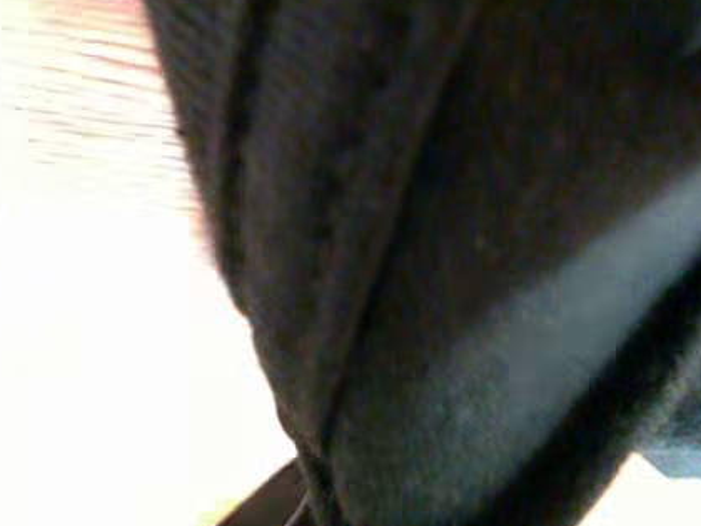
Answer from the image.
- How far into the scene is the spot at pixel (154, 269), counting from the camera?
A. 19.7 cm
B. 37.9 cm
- A. 19.7 cm
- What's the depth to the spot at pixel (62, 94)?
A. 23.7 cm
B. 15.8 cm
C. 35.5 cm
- B. 15.8 cm
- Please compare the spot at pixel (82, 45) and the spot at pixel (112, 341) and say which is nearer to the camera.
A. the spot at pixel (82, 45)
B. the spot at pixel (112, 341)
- A. the spot at pixel (82, 45)
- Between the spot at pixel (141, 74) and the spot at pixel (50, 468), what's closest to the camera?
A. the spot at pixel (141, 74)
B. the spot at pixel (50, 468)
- A. the spot at pixel (141, 74)
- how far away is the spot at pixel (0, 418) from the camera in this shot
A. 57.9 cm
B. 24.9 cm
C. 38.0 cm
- B. 24.9 cm
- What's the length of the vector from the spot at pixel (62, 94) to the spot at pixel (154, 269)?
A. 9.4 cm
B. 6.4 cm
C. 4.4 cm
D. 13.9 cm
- B. 6.4 cm
